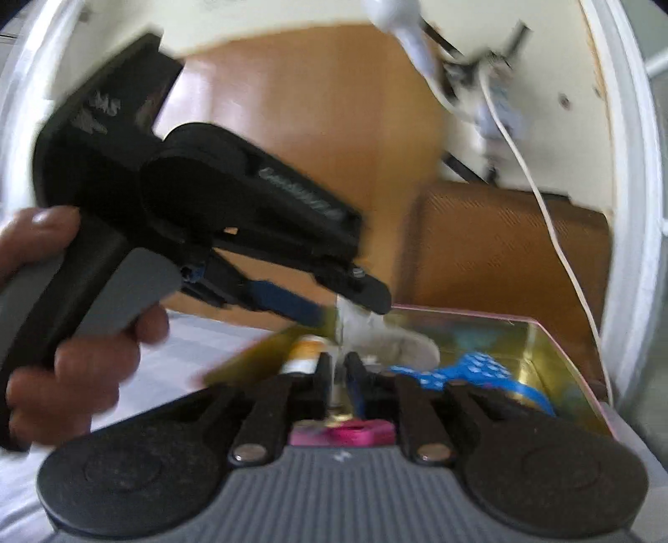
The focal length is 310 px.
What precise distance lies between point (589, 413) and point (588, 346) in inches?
12.11

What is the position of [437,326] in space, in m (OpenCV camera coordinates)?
(0.130, 0.050, 0.406)

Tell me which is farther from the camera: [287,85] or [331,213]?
[287,85]

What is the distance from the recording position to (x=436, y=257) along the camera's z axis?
1.359ft

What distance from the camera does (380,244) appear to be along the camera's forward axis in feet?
1.460

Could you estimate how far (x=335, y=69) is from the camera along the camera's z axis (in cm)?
39.2

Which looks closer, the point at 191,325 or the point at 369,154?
the point at 369,154

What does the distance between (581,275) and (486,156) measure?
0.232m

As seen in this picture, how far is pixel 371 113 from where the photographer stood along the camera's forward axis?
394 mm

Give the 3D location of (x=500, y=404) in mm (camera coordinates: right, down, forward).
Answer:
(43, 31, 73)

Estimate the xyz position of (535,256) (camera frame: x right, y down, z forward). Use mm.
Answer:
(276, -46, 377)

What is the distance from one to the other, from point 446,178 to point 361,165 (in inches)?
4.88

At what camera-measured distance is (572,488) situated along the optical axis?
1.39 inches

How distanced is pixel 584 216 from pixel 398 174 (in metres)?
0.298

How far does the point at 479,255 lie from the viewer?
397 mm

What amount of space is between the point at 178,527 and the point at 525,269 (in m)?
0.458

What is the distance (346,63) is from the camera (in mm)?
387

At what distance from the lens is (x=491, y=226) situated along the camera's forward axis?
0.384 meters

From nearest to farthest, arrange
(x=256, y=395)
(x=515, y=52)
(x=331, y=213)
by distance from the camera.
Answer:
(x=256, y=395)
(x=331, y=213)
(x=515, y=52)

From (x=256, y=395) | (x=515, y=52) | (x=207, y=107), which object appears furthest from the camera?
(x=207, y=107)

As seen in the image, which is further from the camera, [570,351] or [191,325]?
[191,325]

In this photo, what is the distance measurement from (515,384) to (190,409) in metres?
0.327

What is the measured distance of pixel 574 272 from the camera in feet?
1.206
